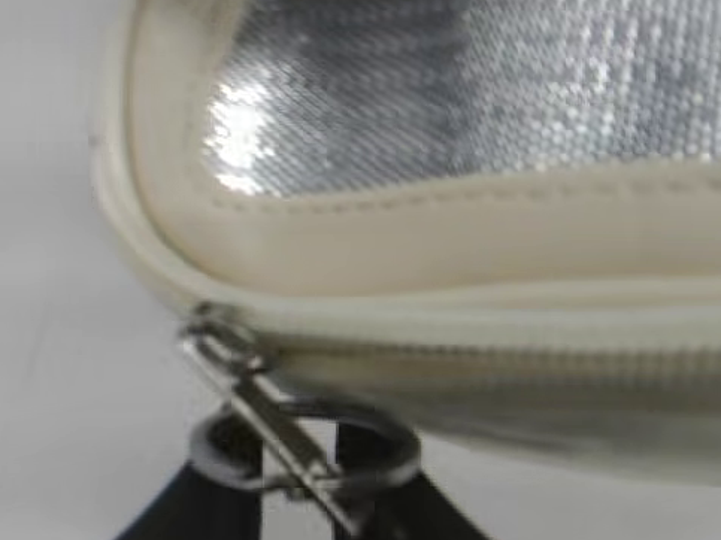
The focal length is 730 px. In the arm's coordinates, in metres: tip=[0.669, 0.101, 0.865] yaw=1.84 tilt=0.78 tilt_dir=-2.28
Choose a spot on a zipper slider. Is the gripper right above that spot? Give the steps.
Zipper slider: at (223, 345)
Going straight down, the gripper lands at: (469, 458)
Gap right in the picture ≈ 0.008 m (measured parallel to the ground, though from here the point appears left of the landing spot)
Gap up in the picture ≈ 0.015 m
Picture right, in the arm's axes = (cos(yaw), sin(yaw)) = (cos(1.84), sin(1.84)) = (-0.266, 0.964)
Picture up, in the arm's axes = (-sin(yaw), cos(yaw)) = (-0.964, -0.266)
Move = gap right * picture right + gap up * picture up = 0.008 * (-0.266, 0.964) + 0.015 * (-0.964, -0.266) = (-0.017, 0.004) m
Target = tip + move = (0.669, 0.101) + (-0.017, 0.004) = (0.652, 0.105) m
Length of the move = sqrt((-0.017)^2 + 0.004^2) = 0.017 m
Lined up (within 0.02 m)? 0.017 < 0.02, so yes
